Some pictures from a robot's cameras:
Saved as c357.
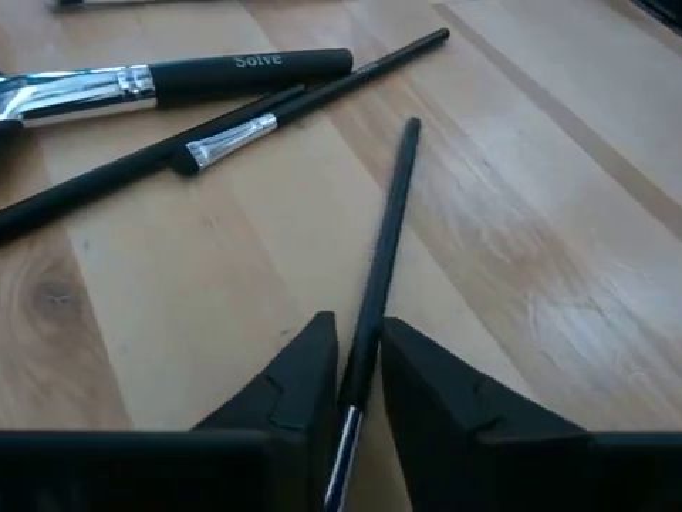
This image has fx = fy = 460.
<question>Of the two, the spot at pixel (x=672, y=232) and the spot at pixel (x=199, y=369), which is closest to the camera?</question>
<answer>the spot at pixel (x=199, y=369)</answer>
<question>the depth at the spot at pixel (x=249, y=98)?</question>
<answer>approx. 5 inches</answer>
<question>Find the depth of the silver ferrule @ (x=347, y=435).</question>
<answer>approx. 3 inches</answer>
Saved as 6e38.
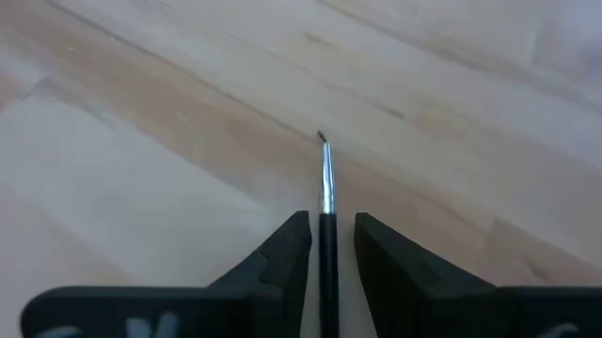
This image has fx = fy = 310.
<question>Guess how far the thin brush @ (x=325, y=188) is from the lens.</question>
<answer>approx. 4 inches</answer>
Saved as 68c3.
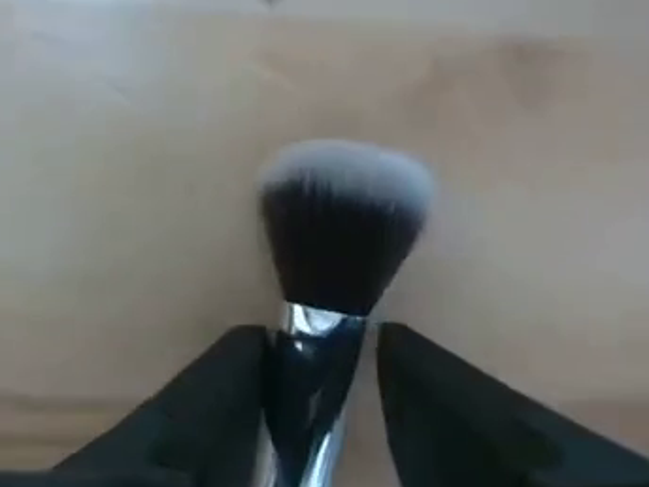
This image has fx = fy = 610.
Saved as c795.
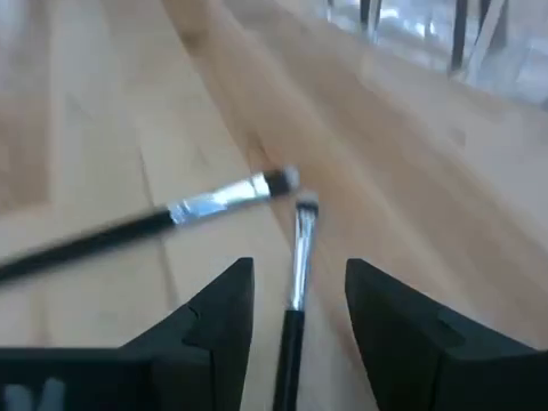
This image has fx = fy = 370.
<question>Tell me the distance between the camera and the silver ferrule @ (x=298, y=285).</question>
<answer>approx. 5 inches</answer>
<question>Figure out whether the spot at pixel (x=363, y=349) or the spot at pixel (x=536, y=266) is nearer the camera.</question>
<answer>the spot at pixel (x=363, y=349)</answer>
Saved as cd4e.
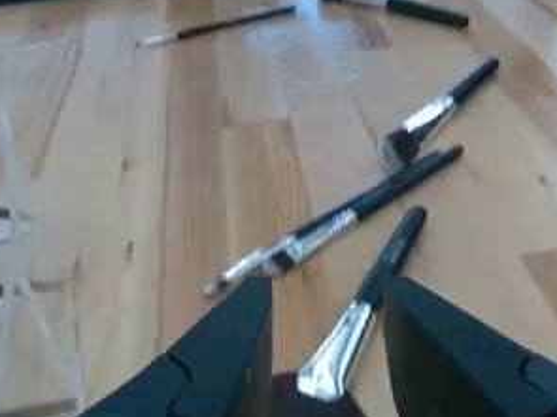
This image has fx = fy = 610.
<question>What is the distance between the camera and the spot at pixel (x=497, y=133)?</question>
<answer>approx. 14 inches</answer>
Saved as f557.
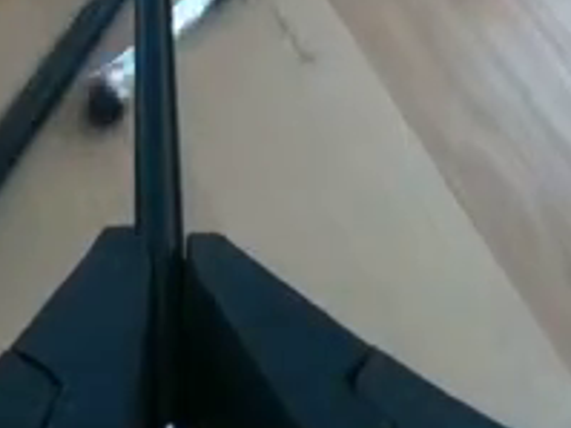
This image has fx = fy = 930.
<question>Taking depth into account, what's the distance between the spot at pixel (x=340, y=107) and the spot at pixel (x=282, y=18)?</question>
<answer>approx. 1 inch</answer>
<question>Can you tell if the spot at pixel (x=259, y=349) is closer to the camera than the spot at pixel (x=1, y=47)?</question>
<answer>yes</answer>
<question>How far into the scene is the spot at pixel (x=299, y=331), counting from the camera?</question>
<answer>approx. 3 inches</answer>
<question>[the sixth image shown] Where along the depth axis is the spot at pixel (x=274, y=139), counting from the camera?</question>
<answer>approx. 7 inches</answer>
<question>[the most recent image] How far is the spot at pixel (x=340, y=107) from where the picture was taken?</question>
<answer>approx. 7 inches</answer>
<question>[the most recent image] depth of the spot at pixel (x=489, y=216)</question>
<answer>approx. 7 inches</answer>
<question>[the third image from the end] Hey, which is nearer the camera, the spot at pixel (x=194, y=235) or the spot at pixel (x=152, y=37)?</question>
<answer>the spot at pixel (x=194, y=235)</answer>
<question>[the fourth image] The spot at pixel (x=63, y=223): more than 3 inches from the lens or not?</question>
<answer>yes</answer>
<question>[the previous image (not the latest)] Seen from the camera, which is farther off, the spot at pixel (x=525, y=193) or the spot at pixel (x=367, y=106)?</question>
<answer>the spot at pixel (x=367, y=106)</answer>
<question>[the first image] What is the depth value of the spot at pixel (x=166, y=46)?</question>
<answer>approx. 5 inches</answer>
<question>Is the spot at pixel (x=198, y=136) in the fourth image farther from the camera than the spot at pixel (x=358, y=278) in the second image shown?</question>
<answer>yes</answer>
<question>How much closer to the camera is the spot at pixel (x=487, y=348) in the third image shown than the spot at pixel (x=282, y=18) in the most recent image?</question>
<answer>3 inches</answer>
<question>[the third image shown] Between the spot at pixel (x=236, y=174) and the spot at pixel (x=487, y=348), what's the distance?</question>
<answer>approx. 2 inches</answer>
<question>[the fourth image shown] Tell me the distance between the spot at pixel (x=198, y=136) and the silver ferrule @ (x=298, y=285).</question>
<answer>approx. 4 inches</answer>
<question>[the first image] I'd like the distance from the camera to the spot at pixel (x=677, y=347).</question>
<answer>approx. 5 inches</answer>
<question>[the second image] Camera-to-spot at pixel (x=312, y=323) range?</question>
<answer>approx. 4 inches</answer>
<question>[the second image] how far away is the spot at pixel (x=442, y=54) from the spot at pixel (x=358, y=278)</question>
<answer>approx. 4 inches</answer>
